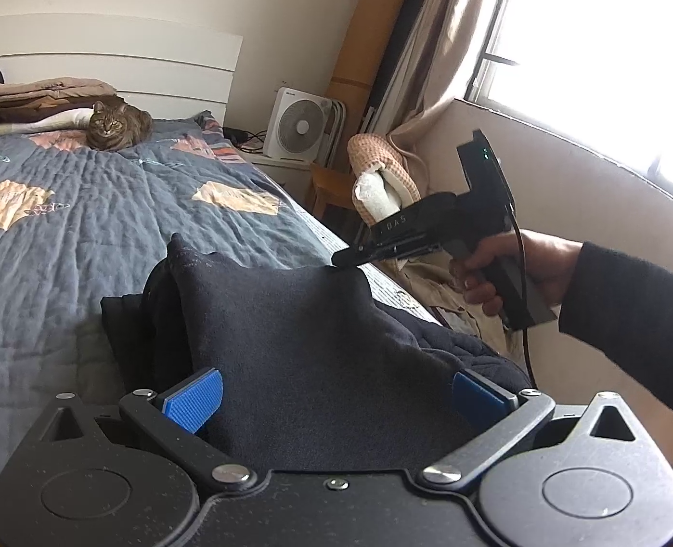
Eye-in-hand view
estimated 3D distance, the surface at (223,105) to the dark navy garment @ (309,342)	62.2 in
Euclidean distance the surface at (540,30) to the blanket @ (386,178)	37.9 in
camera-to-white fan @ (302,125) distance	60.3 in
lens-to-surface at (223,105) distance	58.7 in
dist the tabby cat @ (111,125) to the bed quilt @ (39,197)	18.9 in
